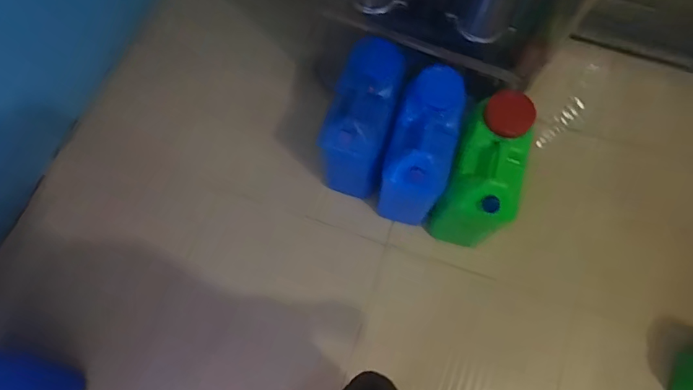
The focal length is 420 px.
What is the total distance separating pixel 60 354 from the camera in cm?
120.5

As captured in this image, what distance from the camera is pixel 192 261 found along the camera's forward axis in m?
1.444

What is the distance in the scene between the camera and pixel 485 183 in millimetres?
1028

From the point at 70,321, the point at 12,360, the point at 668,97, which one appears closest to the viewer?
the point at 12,360

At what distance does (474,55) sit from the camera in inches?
47.21

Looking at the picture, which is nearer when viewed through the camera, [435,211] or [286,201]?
[435,211]

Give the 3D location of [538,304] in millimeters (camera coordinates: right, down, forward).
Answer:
(658, 376, 1446)

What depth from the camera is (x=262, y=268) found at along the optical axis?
5.030 feet

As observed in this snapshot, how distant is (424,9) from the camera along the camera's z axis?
1.155 m

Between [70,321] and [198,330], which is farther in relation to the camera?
[198,330]

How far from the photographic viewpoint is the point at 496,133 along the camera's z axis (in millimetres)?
1035

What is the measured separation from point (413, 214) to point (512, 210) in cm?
36.7

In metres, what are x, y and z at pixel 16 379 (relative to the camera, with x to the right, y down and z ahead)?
(-0.876, 0.491, 1.120)

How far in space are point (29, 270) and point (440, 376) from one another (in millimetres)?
1345

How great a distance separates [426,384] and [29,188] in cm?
167.7

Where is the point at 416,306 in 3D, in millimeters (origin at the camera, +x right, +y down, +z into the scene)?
(253, 402, 1516)

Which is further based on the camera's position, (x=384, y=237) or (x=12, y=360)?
(x=384, y=237)

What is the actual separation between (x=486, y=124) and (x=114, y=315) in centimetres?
122.9

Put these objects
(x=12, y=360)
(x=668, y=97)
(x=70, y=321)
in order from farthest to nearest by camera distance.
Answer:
(x=668, y=97) → (x=70, y=321) → (x=12, y=360)

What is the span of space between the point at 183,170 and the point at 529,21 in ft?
3.763

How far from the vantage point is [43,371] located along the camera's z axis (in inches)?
45.94

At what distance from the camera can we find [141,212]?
137.4 cm

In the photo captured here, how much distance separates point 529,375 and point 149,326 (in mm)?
1251
